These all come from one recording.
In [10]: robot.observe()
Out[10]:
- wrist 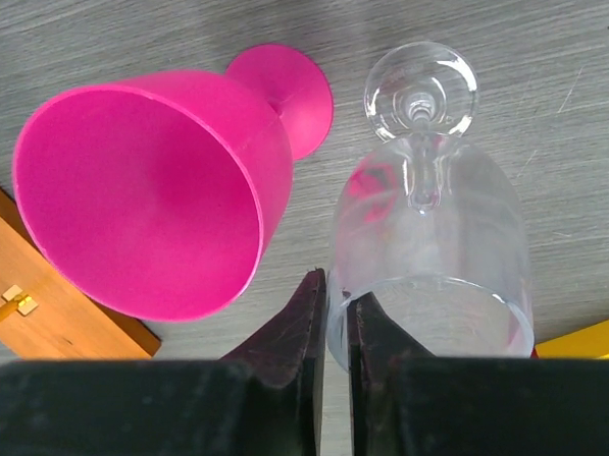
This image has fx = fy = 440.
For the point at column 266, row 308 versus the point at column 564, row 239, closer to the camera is the point at column 564, row 239.
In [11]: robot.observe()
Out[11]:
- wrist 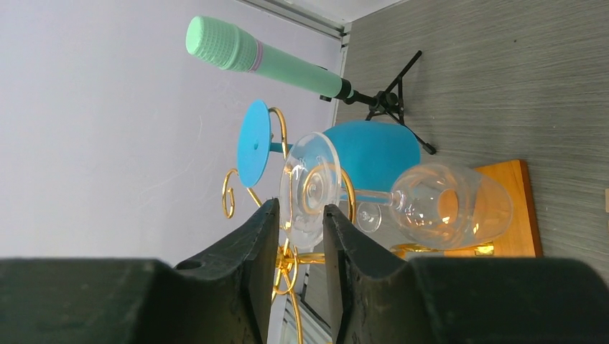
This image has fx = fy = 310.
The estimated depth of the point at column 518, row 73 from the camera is 0.413 metres.
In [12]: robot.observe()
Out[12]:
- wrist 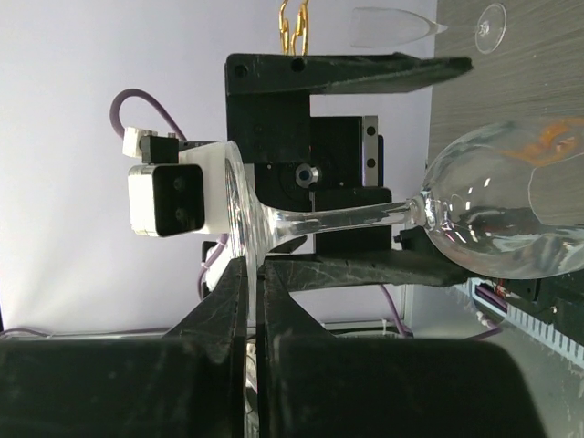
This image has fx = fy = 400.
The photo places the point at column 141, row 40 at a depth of 0.758 metres.
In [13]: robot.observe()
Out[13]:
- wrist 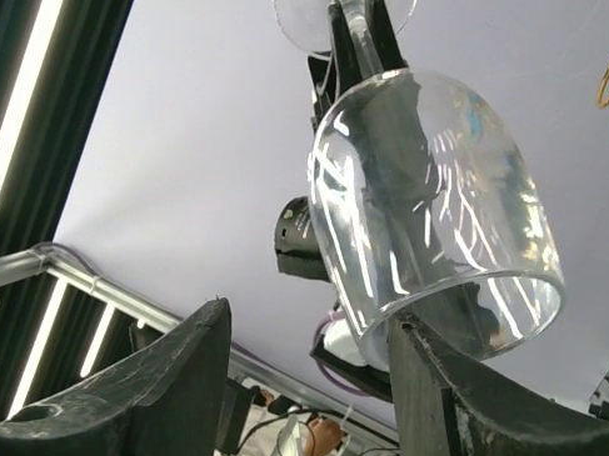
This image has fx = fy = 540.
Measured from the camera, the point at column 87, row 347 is 3.548 metres away.
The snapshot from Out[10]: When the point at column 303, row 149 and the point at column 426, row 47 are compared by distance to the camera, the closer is the point at column 426, row 47.
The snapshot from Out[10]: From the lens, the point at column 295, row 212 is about 0.320 metres away.
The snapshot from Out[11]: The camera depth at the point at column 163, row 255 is 0.676 metres.
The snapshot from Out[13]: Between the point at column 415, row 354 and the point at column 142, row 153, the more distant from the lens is the point at column 142, row 153.
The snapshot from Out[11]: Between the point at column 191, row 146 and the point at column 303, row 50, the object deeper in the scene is the point at column 303, row 50.
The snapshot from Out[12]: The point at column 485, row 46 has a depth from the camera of 0.621 metres.
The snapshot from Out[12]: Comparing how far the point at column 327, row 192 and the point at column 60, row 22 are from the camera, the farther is the point at column 60, row 22.
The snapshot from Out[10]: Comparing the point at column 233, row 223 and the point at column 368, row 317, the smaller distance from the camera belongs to the point at column 368, row 317.
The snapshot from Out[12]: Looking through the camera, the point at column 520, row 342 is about 0.565 metres away.
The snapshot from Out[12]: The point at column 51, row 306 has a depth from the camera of 0.829 metres.
